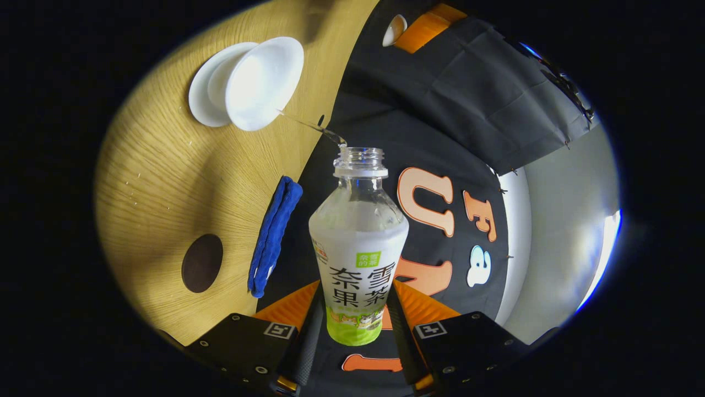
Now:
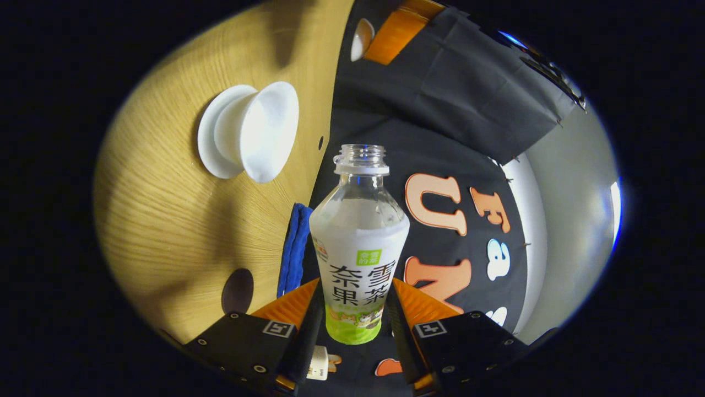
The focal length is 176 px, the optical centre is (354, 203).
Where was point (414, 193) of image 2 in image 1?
[407, 186]
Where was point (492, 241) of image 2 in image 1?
[476, 248]
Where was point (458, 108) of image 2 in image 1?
[466, 111]
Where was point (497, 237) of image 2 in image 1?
[481, 244]
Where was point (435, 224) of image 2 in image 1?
[424, 220]
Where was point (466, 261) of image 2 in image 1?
[448, 263]
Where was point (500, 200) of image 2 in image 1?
[491, 209]
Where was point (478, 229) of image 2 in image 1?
[465, 232]
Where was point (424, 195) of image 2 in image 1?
[416, 190]
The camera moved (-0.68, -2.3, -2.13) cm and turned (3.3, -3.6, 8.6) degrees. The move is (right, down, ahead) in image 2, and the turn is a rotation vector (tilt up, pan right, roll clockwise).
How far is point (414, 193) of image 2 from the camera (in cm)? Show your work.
In image 1: (407, 186)
Lens distortion: small
Without the rotation = (407, 186) rotated by (-3.3, 3.6, -8.6) degrees = (417, 187)
Parallax in y = 187 - 193 = -6 px, too small to triangulate
Depth ≈ 64.2 cm
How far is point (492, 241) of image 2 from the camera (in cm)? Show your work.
In image 1: (476, 248)
Lens distortion: too large to triangulate
Depth ≈ 62.2 cm
